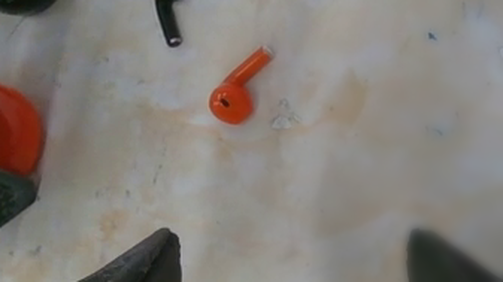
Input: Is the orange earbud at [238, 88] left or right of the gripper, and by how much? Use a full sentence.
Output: Lining my fingers up with the orange earbud at [238, 88] takes a sideways move of 2.4 centimetres left.
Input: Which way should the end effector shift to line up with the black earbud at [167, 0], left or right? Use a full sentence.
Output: In the photo, the black earbud at [167, 0] is found to the left of the gripper.
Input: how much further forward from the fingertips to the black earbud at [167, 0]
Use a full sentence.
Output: The forward offset of the black earbud at [167, 0] from the gripper's fingertips along the gripper's pointing direction is 12.6 centimetres.
